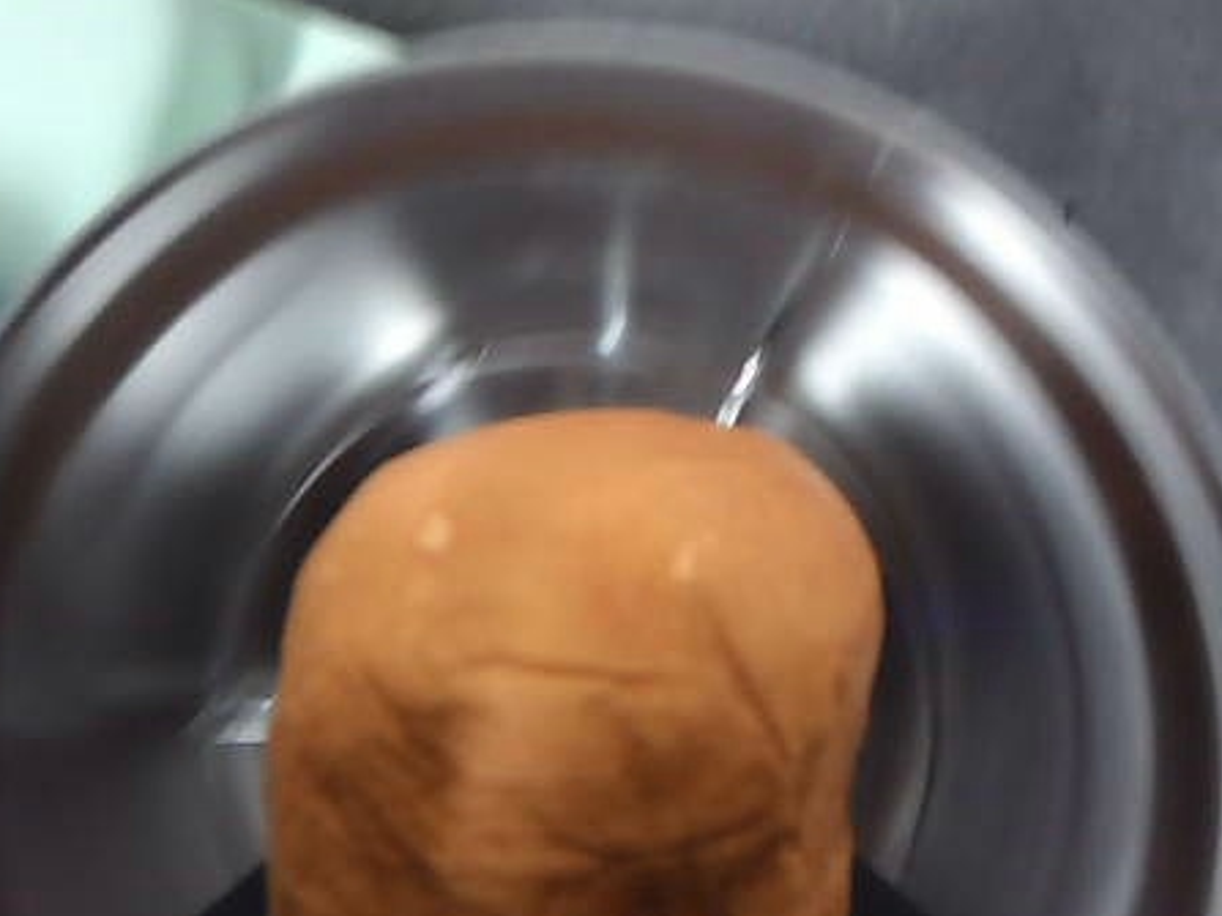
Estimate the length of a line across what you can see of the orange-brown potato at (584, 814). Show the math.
Actual size ≈ 4.3 cm
Edges: (272, 814), (846, 814)
Size in pixels = 846 - 272 = 574 px
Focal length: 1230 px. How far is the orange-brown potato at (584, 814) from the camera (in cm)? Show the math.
Distance from the camera = focal length × actual size / size in pixels = 1230 × 4.3 / 574 = 9.2 cm
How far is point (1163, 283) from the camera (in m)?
0.26
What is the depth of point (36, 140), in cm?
18.4
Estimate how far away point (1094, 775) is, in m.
0.14
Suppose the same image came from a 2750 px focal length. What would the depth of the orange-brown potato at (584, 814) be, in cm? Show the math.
Distance from the camera = focal length × actual size / size in pixels = 2750 × 4.3 / 574 = 20.6 cm
